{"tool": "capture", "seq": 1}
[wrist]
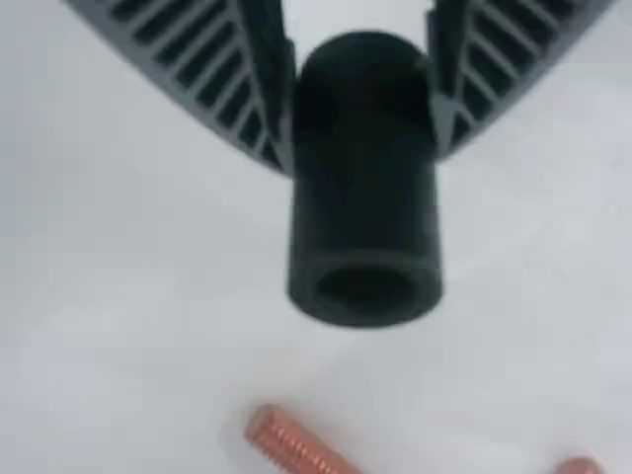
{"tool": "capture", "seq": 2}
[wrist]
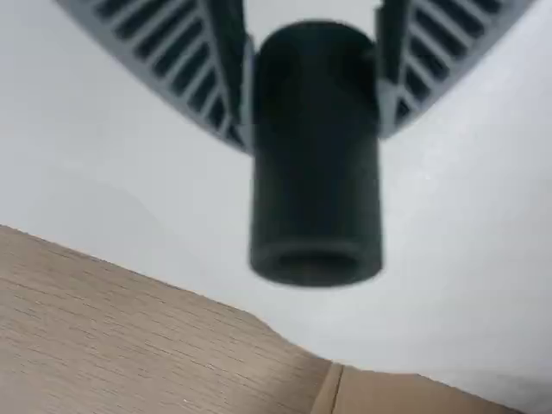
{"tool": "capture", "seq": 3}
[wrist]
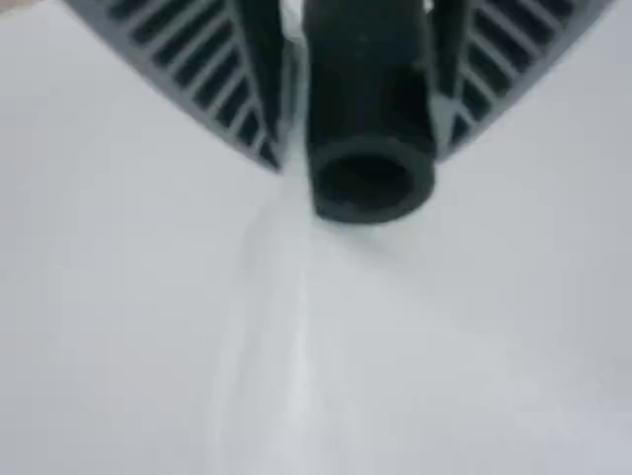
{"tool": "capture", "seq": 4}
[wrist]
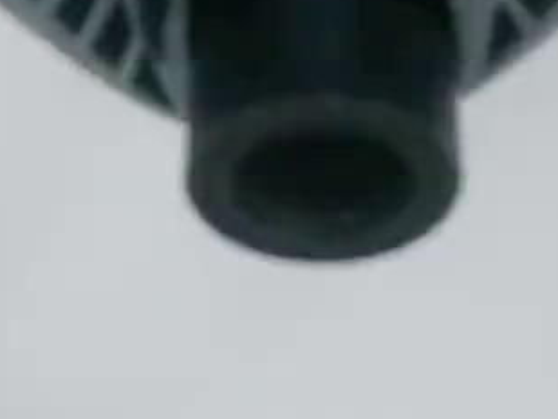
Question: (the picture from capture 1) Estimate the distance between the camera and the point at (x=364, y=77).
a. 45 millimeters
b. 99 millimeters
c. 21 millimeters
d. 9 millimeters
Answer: b

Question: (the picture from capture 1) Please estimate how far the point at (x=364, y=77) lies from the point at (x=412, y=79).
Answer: 11 millimeters.

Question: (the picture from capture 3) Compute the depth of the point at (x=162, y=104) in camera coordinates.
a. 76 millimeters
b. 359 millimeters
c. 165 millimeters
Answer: c

